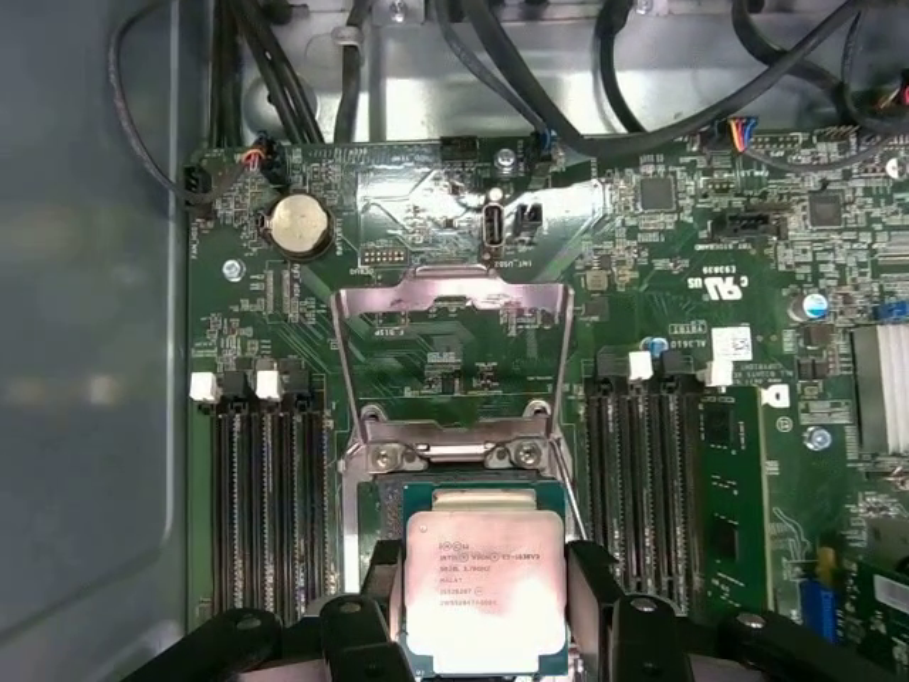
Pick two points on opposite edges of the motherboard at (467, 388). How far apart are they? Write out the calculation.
Real size ≈ 21.9 cm
Edge pixels: (191, 388), (874, 388)
Apparent size = 874 − 191 = 683 px
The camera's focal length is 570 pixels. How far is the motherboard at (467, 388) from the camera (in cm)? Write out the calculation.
Depth = focal length × real size / apparent size = 570 × 21.9 / 683 = 18.3 cm
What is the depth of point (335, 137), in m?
0.21
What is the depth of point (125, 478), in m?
0.16
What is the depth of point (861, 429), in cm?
18.6
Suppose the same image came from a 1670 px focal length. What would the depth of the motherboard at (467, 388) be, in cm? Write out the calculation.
Depth = focal length × real size / apparent size = 1670 × 21.9 / 683 = 53.5 cm
